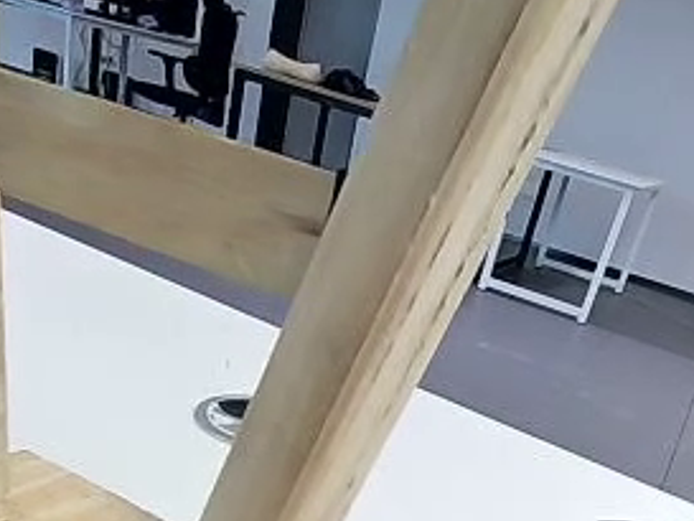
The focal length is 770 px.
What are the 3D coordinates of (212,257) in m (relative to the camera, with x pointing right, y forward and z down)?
(-0.026, 0.159, 0.000)

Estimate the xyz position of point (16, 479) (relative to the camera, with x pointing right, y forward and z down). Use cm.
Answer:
(-10.3, 24.4, 6.8)

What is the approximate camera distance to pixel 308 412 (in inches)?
5.63

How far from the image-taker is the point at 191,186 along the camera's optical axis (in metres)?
0.160

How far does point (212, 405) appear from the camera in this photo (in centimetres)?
38.7

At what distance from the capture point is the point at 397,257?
0.136 m

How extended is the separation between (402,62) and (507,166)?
26 millimetres

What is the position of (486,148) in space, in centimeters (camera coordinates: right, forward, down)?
(2.3, 13.3, -1.8)

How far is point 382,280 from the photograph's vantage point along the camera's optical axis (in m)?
0.137

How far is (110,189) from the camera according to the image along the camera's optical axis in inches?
6.60

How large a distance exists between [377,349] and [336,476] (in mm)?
29

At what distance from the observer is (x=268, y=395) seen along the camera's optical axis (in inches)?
5.73

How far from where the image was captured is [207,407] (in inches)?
15.09

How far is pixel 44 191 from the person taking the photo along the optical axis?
0.174 meters
